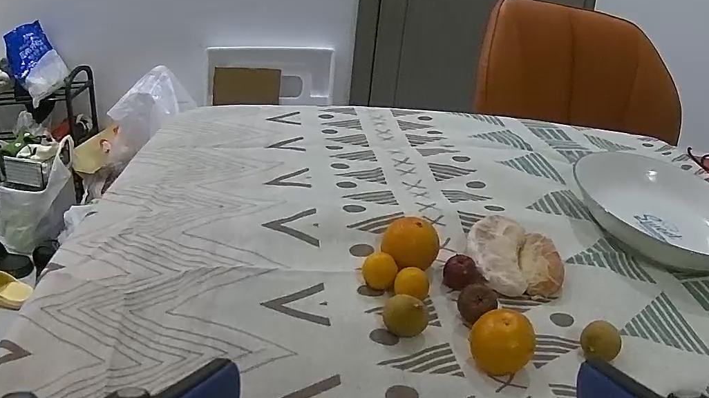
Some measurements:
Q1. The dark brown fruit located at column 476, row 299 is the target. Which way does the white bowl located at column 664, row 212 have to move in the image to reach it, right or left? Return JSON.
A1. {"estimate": "left"}

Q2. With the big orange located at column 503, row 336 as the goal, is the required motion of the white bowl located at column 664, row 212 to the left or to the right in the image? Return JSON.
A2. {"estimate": "left"}

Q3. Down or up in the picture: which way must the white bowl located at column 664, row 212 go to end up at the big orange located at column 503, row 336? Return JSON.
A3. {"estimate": "down"}

